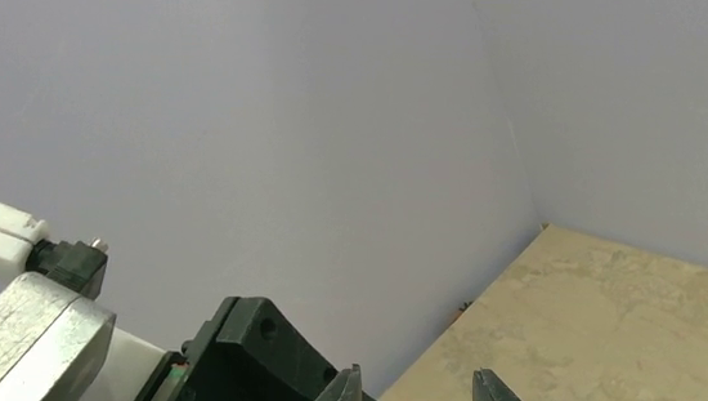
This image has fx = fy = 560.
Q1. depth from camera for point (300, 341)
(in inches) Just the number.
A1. 8.3

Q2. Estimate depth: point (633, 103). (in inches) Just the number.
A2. 26.5

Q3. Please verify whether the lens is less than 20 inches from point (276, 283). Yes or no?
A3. no

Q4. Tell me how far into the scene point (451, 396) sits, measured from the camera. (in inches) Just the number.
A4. 29.0

